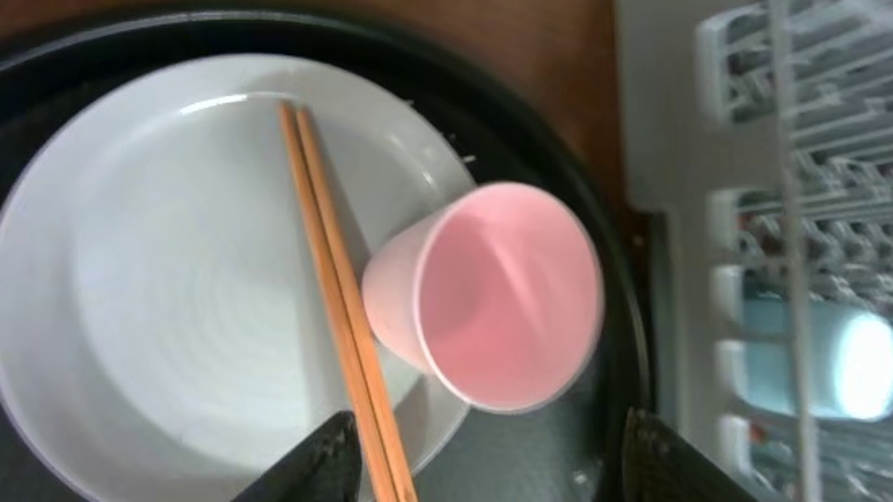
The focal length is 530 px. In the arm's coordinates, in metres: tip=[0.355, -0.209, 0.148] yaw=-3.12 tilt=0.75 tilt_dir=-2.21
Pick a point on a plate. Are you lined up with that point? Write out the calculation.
Plate: at (139, 284)
Where the gripper would land if lowered vertically: (312, 361)
Error right in the image ≈ -0.066 m
Error up in the image ≈ 0.031 m
Image right, in the arm's axes = (cos(yaw), sin(yaw)) = (cos(-3.12), sin(-3.12)) = (-1.000, -0.022)
Image up, in the arm's axes = (-sin(yaw), cos(yaw)) = (0.022, -1.000)
Move = error right × image right + error up × image up = -0.066 × (-1.000, -0.022) + 0.031 × (0.022, -1.000) = (0.067, -0.030) m
New position = tip + move = (0.355, -0.209) + (0.067, -0.030) = (0.422, -0.239) m
Length of the move = √(0.067² + (-0.030)²) = 0.073 m
Lined up (within 0.02 m)? 0.073 ≥ 0.02, so no
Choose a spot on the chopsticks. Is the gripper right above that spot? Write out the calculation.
Chopsticks: at (341, 323)
Where the gripper would land if lowered vertically: (312, 361)
Error right in the image ≈ 0.008 m
Error up in the image ≈ 0.017 m
Image right, in the arm's axes = (cos(yaw), sin(yaw)) = (cos(-3.12), sin(-3.12)) = (-1.000, -0.022)
Image up, in the arm's axes = (-sin(yaw), cos(yaw)) = (0.022, -1.000)
Move = error right × image right + error up × image up = 0.008 × (-1.000, -0.022) + 0.017 × (0.022, -1.000) = (-0.008, -0.017) m
New position = tip + move = (0.355, -0.209) + (-0.008, -0.017) = (0.347, -0.226) m
Length of the move = √((-0.008)² + (-0.017)²) = 0.019 m
Lined up (within 0.02 m)? 0.019 < 0.02, so yes
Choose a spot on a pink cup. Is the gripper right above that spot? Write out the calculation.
Pink cup: at (496, 297)
Where the gripper would land if lowered vertically: (312, 361)
Error right in the image ≈ 0.058 m
Error up in the image ≈ 0.029 m
Image right, in the arm's axes = (cos(yaw), sin(yaw)) = (cos(-3.12), sin(-3.12)) = (-1.000, -0.022)
Image up, in the arm's axes = (-sin(yaw), cos(yaw)) = (0.022, -1.000)
Move = error right × image right + error up × image up = 0.058 × (-1.000, -0.022) + 0.029 × (0.022, -1.000) = (-0.057, -0.030) m
New position = tip + move = (0.355, -0.209) + (-0.057, -0.030) = (0.298, -0.239) m
Length of the move = √((-0.057)² + (-0.030)²) = 0.064 m
Lined up (within 0.02 m)? 0.064 ≥ 0.02, so no
